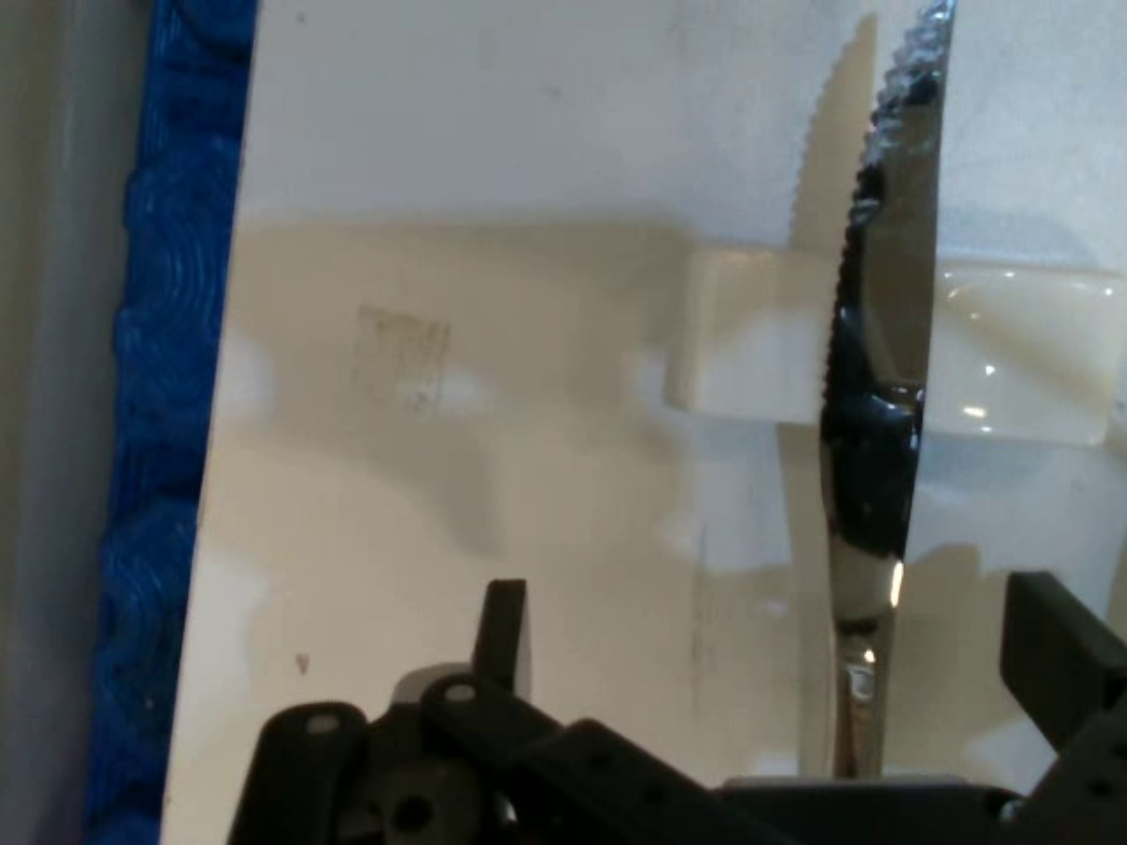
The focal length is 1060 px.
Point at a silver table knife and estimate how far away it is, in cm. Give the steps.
Location: (886, 280)
Edges: (826, 381), (924, 391)
Span in the image = √((924 - 826)² + (391 - 381)²) = 99 px
Real span ≈ 1.6 cm
Distance = focal length × real span / span in the image = 1060 × 1.6 / 99 = 17.1 cm
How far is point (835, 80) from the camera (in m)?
0.20
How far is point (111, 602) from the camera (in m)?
0.46
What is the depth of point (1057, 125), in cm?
19.5
